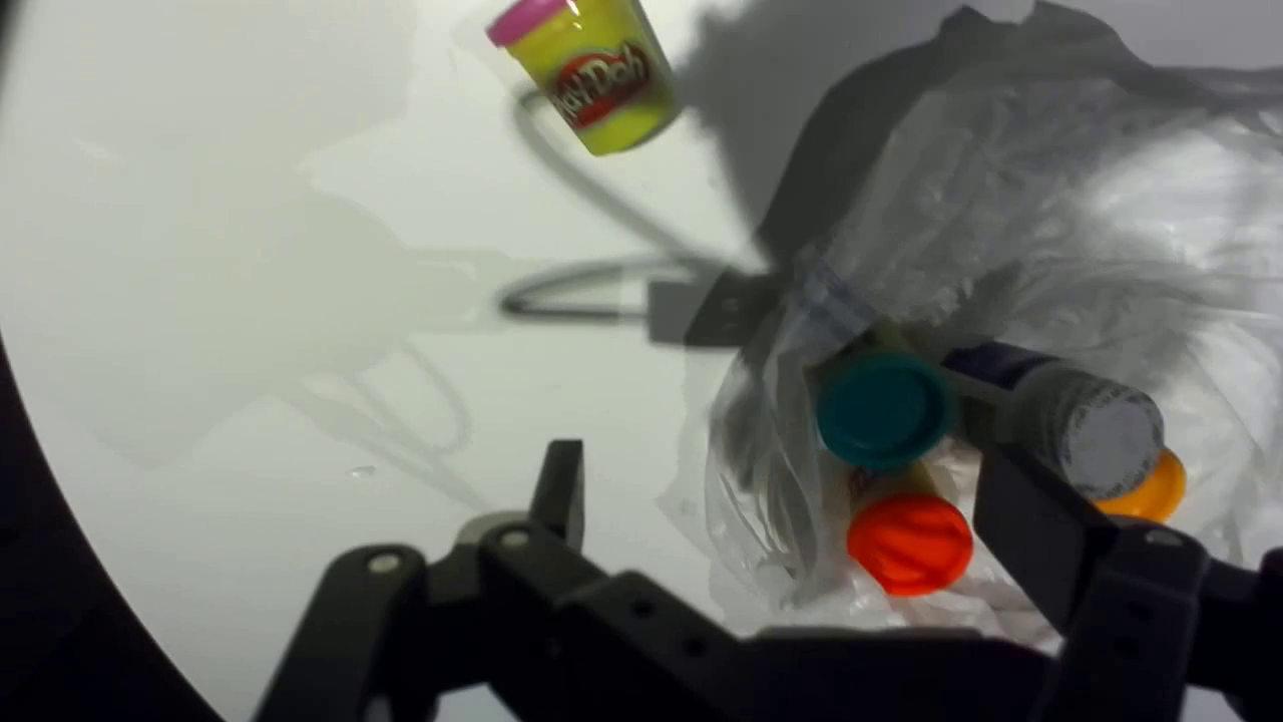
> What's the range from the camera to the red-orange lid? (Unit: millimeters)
around 310 mm
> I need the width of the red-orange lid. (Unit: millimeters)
around 52 mm
